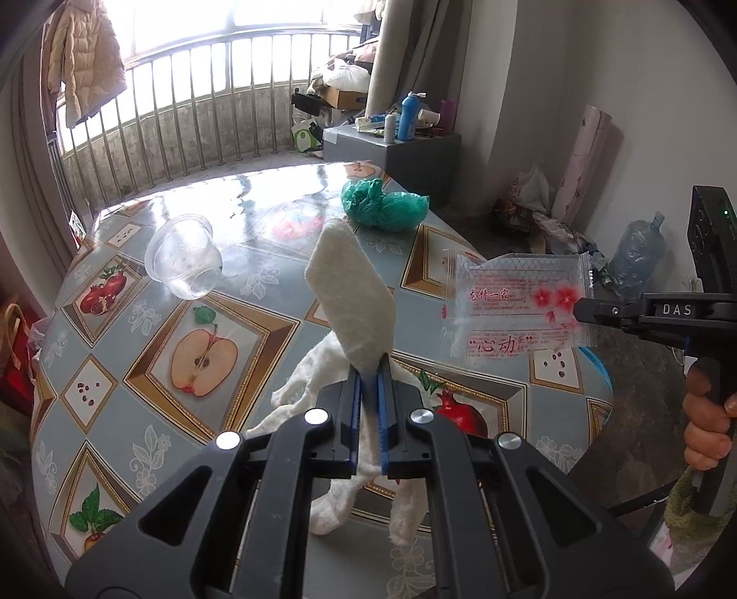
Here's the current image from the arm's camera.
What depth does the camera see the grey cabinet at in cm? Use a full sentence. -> The grey cabinet sits 102.3 cm from the camera.
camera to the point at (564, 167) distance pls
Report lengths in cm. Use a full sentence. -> The depth of the point at (564, 167) is 129.3 cm.
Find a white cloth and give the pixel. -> (352, 295)
